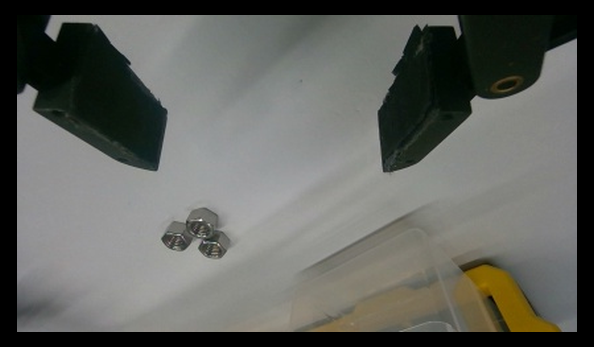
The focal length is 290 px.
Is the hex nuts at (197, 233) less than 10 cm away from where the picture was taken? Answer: No.
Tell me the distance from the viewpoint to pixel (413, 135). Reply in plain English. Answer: The depth at pixel (413, 135) is 7.2 cm.
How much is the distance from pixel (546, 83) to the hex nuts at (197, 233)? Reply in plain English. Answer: Going straight from pixel (546, 83) to the hex nuts at (197, 233) covers 24.5 cm.
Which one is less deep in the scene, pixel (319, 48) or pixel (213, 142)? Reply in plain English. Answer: Depth-wise, of pixel (319, 48) and pixel (213, 142), the nearer is pixel (319, 48).
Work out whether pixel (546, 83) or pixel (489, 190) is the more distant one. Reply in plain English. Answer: In terms of distance to the camera, between pixel (546, 83) and pixel (489, 190) the larger belongs to pixel (489, 190).
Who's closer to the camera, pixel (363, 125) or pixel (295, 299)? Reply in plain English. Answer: The nearer to the camera, of pixel (363, 125) and pixel (295, 299), is pixel (363, 125).
